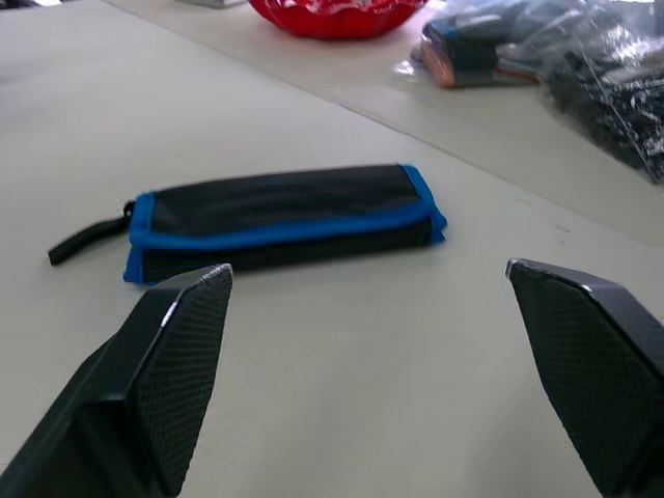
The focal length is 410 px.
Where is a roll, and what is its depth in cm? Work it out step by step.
Location: (280, 219)
Opposite edges: (50, 250), (432, 197)
Size in pixels = √((432 - 50)² + (250 - 197)²) = 386 px
Physical size ≈ 19.9 cm
Distance from the camera = focal length × physical size / size in pixels = 410 × 19.9 / 386 = 21.1 cm
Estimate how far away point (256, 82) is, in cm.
38.3
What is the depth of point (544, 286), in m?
0.085
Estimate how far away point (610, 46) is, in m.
0.330
